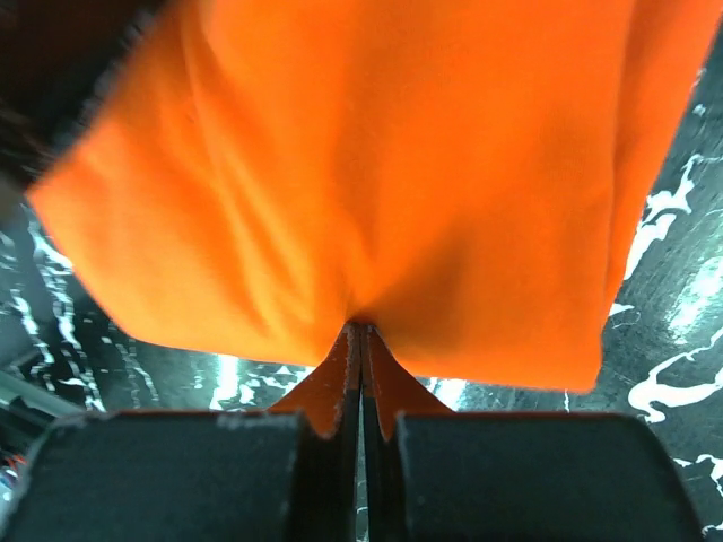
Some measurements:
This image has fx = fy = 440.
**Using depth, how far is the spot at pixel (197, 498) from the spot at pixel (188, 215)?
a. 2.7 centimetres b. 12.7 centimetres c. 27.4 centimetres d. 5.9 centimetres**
b. 12.7 centimetres

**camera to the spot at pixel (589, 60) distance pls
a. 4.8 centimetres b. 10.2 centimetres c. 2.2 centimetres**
b. 10.2 centimetres

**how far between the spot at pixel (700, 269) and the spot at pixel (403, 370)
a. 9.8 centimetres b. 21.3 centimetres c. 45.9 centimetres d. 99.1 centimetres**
a. 9.8 centimetres

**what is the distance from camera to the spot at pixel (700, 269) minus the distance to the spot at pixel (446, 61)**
2.1 centimetres.

